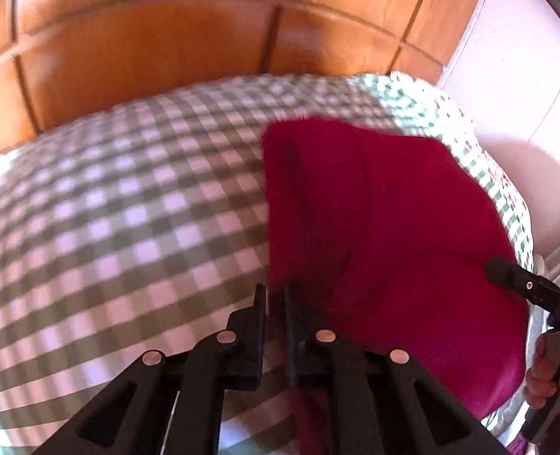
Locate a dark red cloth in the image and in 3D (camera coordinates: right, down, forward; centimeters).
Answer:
[388, 225], at (6.6, -0.2, 13.5)

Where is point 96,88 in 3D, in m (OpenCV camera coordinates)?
(-0.244, -0.190, 0.208)

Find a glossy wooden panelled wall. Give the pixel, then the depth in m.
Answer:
[154,49], 0.217 m

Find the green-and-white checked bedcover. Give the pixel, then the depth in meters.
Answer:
(115,225), 0.132 meters

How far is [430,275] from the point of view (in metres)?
0.128

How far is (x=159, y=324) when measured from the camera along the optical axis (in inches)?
4.24

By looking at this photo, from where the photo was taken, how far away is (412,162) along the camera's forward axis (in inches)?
6.43

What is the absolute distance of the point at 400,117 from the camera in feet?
1.125

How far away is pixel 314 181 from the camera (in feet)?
0.475

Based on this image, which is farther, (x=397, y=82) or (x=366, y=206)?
(x=397, y=82)

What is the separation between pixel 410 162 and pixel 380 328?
0.411ft

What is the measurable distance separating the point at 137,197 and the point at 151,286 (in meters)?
0.069

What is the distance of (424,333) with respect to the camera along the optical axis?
10.8 cm

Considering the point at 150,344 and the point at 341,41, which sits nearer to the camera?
the point at 150,344

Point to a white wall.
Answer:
(524, 87)

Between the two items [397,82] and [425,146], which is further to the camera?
[397,82]

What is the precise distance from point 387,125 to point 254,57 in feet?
0.760

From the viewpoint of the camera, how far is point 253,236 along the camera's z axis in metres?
0.151

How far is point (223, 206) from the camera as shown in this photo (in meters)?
0.160

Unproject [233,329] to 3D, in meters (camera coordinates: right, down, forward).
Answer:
(-0.017, 0.038, 0.081)

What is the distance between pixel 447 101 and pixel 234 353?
0.729m
